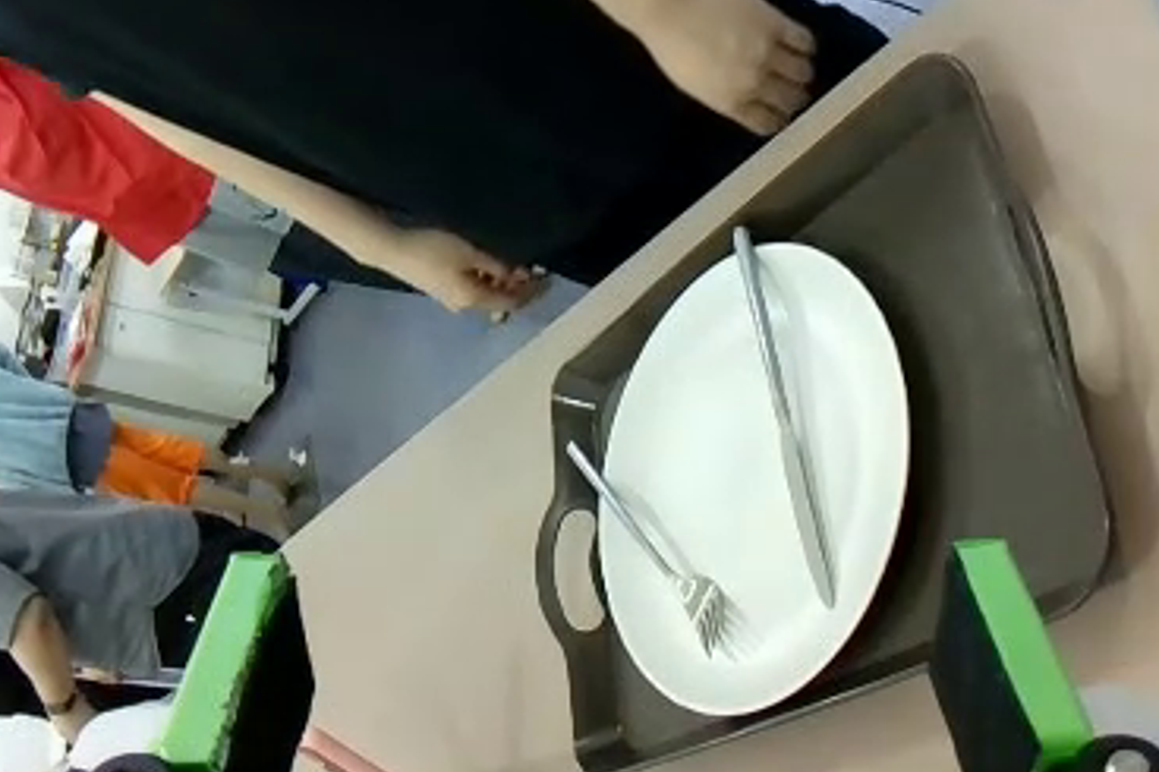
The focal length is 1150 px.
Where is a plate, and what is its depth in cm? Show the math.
Pixel: (691, 455)
Endpoints: (731, 713), (778, 243)
Size in pixels = sqrt((778 - 731)^2 + (713 - 243)^2) = 472 px
Real size ≈ 25.4 cm
Distance = focal length * real size / size in pixels = 1150 * 25.4 / 472 = 61.9 cm
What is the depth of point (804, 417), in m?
0.591
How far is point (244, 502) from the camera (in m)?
3.960
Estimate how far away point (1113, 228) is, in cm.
47.9
